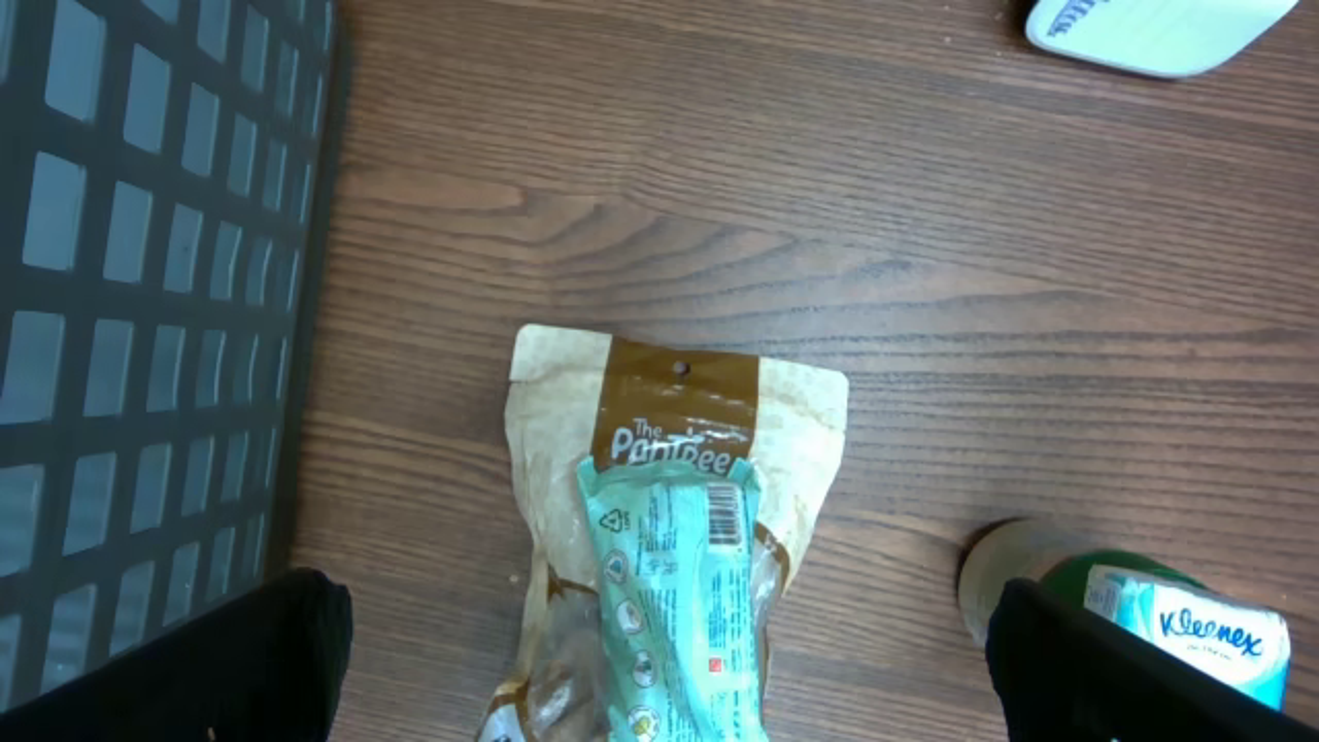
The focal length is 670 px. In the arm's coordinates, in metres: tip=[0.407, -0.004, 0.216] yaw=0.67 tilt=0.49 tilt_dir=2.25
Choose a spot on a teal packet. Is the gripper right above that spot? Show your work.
Teal packet: at (670, 514)
Where the gripper would land: (661, 471)
Offset right in the image ≈ 0.004 m
Offset up in the image ≈ -0.016 m
Image right, in the arm's axes = (cos(yaw), sin(yaw)) = (cos(0.67), sin(0.67)) = (0.784, 0.621)
Image up, in the arm's axes = (-sin(yaw), cos(yaw)) = (-0.621, 0.784)
Move = offset right × image right + offset up × image up = 0.004 × (0.784, 0.621) + (-0.016) × (-0.621, 0.784) = (0.013, -0.010) m
Target = tip + move = (0.407, -0.004) + (0.013, -0.010) = (0.420, -0.014) m
Length of the move = √(0.013² + (-0.010)²) = 0.016 m
Lined up (within 0.02 m)? 0.016 < 0.02, so yes
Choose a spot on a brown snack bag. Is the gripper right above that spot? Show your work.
Brown snack bag: at (621, 400)
Where the gripper would land: (661, 471)
Offset right in the image ≈ -0.018 m
Offset up in the image ≈ 0.029 m
Image right, in the arm's axes = (cos(yaw), sin(yaw)) = (cos(0.67), sin(0.67)) = (0.784, 0.621)
Image up, in the arm's axes = (-sin(yaw), cos(yaw)) = (-0.621, 0.784)
Move = offset right × image right + offset up × image up = -0.018 × (0.784, 0.621) + 0.029 × (-0.621, 0.784) = (-0.032, 0.012) m
Target = tip + move = (0.407, -0.004) + (-0.032, 0.012) = (0.375, 0.008) m
Length of the move = √((-0.032)² + 0.012²) = 0.034 m
Lined up (within 0.02 m)? 0.034 ≥ 0.02, so no
